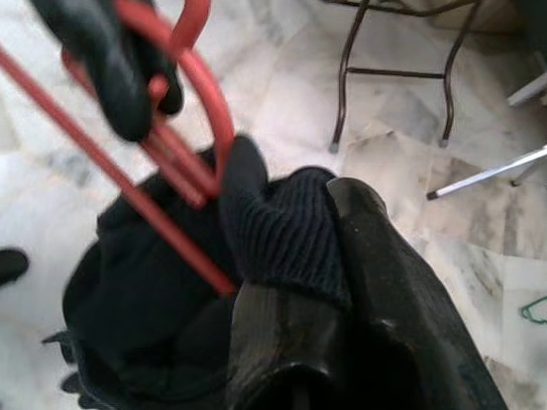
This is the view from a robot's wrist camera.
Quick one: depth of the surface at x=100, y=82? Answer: approx. 12.7 cm
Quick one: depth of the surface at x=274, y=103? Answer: approx. 110.8 cm
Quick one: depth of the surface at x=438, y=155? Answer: approx. 130.1 cm
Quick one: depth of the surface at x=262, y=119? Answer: approx. 107.2 cm
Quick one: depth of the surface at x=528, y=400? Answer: approx. 108.7 cm
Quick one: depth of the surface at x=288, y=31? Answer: approx. 123.0 cm
